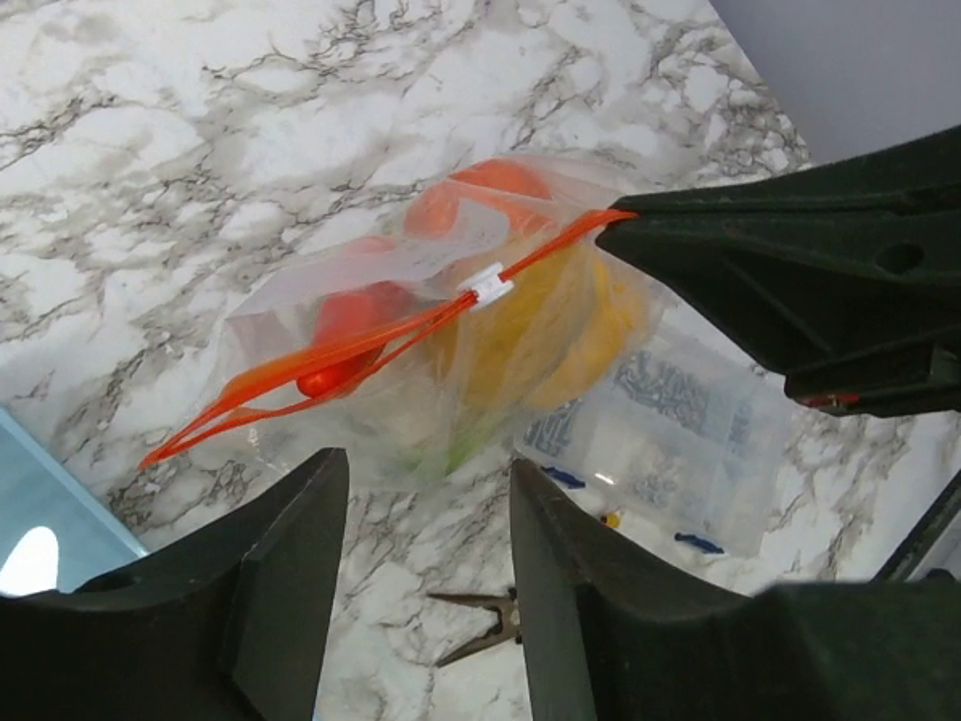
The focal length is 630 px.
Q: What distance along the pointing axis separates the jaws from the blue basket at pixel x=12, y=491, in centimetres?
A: Around 10.4 centimetres
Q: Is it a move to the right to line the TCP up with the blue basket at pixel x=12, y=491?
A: No
